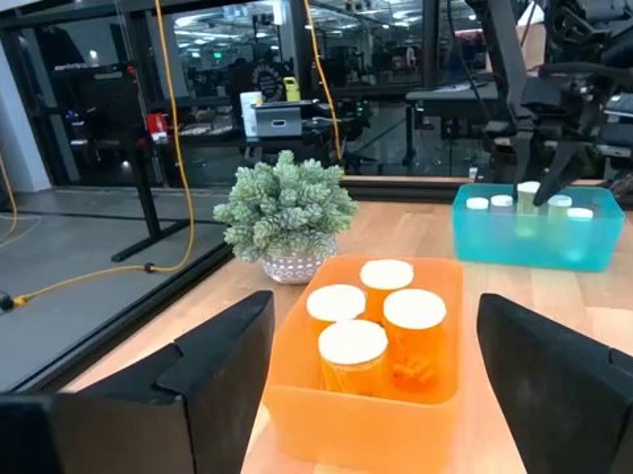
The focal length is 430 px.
In camera coordinates, point x=248, y=331 has a depth of 86 mm.
Between point x=253, y=323 and point x=92, y=21, the one closer to the camera is point x=253, y=323.
The scene depth at point x=507, y=179 is 661 mm.
A straight line from point x=83, y=136 to point x=253, y=323 would be 2848 mm long.
Comparing how far point x=244, y=374 and point x=493, y=270 are from the camera, the farther is point x=493, y=270.
